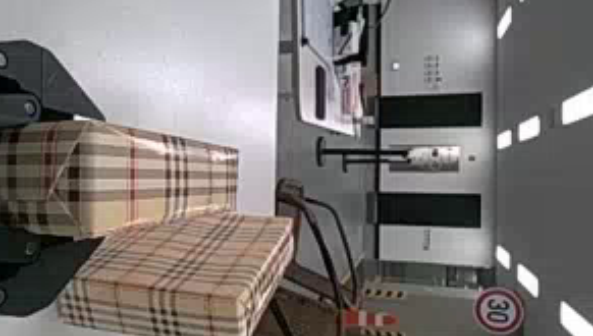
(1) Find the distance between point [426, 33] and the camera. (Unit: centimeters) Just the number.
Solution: 944.3
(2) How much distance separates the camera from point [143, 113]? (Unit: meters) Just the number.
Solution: 0.314
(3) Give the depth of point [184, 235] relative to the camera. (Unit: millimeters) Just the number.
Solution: 270
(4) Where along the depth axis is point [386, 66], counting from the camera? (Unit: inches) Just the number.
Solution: 384.1
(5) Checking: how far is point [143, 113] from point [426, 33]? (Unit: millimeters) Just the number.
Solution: 9965
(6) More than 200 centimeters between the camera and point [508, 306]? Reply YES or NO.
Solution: YES
